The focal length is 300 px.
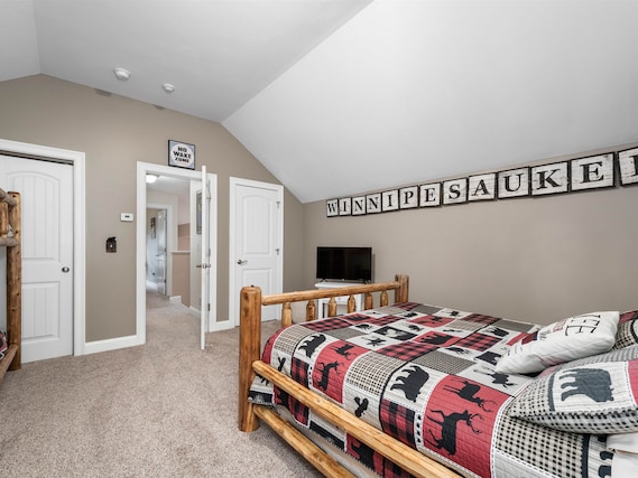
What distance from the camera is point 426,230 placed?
3.28m

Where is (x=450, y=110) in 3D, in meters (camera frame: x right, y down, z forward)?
(1.09, -1.07, 2.52)

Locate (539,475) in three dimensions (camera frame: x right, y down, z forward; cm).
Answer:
(57, 61, 79)

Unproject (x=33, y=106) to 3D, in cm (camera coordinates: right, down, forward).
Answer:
(-267, -124, 285)

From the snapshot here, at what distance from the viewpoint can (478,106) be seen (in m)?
2.40

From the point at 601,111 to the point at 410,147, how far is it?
1385 mm

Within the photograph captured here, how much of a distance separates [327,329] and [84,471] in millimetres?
1386

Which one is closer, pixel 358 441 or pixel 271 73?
pixel 358 441

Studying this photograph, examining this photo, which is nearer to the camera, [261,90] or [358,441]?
[358,441]

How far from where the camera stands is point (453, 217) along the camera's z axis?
3.06 metres

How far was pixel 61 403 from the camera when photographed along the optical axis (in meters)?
2.12

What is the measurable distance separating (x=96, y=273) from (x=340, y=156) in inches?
114

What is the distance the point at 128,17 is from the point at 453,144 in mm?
2768

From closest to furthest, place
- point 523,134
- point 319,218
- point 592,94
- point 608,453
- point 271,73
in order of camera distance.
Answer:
point 608,453, point 592,94, point 523,134, point 271,73, point 319,218

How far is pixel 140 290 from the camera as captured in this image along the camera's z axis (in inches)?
133

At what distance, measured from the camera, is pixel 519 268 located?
2.62 m

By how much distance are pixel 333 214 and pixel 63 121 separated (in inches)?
123

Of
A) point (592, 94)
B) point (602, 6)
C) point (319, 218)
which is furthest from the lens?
point (319, 218)

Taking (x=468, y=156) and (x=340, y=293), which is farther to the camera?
(x=468, y=156)

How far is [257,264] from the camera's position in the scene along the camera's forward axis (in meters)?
4.36

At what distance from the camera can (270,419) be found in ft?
5.54

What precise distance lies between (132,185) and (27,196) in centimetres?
87

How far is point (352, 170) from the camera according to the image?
3682mm
